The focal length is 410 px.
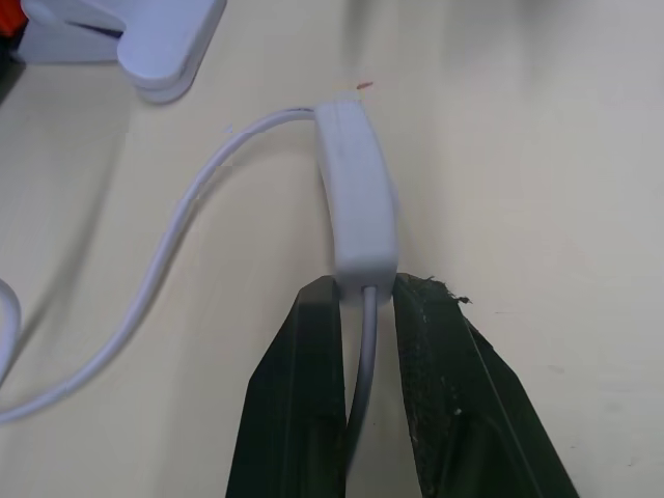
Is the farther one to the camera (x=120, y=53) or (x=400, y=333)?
(x=120, y=53)

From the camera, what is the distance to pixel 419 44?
16.5 centimetres

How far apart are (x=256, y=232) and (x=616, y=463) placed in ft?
0.406

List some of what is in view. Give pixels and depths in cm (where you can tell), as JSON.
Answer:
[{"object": "switch", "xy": [355, 197], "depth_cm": 9.2}, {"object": "cord", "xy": [366, 359]}, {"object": "beige table", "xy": [540, 156]}]

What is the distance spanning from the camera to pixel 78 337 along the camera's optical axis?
0.467ft

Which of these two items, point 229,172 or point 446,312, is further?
point 229,172

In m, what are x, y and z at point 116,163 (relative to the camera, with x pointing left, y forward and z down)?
(0.091, 0.172, -0.037)

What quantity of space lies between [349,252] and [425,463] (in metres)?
0.042

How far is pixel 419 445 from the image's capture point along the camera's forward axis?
0.076m

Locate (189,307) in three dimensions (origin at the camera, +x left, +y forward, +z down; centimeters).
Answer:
(4.8, 13.9, 1.9)

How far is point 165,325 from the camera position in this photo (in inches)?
5.42

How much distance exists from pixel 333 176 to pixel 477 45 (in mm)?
108

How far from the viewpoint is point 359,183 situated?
0.094 m

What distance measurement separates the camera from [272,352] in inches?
2.89

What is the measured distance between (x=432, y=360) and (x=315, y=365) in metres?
0.019

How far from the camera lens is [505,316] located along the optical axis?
0.394 feet

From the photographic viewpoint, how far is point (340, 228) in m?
0.089

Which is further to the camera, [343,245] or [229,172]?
[229,172]
